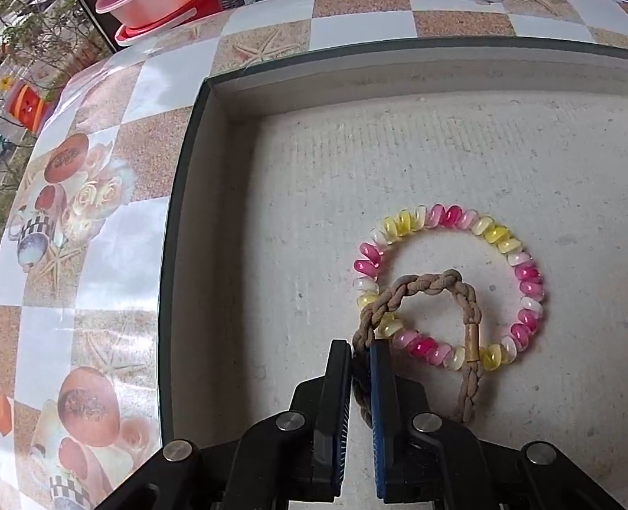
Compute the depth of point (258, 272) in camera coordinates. 15.3 cm
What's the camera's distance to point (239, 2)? 112.0 cm
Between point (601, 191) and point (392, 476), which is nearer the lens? point (392, 476)
